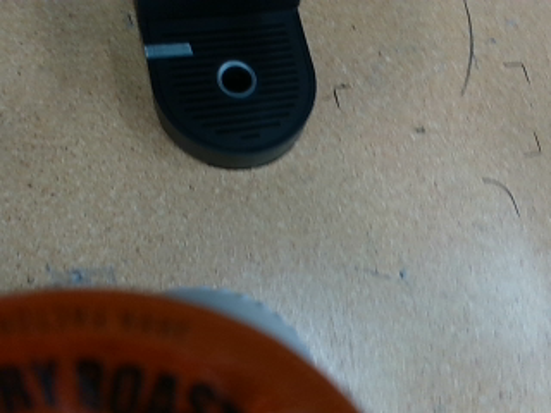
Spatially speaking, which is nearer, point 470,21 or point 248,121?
point 248,121

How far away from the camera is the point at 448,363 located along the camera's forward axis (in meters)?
0.379

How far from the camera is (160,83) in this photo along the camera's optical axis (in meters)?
0.368

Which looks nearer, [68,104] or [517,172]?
[68,104]

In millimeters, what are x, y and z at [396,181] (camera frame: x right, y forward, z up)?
(88, 413, 19)

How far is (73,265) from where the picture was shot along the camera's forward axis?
35.0 cm

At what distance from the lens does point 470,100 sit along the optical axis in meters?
0.447

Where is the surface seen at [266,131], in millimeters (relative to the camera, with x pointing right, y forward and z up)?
(-13, 373, 53)

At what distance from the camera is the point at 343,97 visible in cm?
42.5

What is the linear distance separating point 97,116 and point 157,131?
0.043 meters

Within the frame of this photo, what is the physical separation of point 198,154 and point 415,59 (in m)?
0.206

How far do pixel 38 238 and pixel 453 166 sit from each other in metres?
0.312

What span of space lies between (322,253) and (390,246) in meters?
0.053

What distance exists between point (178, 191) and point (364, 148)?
0.148 m

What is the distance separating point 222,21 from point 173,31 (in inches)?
1.49

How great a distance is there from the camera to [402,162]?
0.418 m

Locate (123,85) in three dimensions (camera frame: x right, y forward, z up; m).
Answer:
(-0.119, 0.392, 0.089)

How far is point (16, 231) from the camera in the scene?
13.73 inches

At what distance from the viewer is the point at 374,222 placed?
15.73 inches

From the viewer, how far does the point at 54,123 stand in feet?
1.227

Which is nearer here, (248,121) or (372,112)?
(248,121)
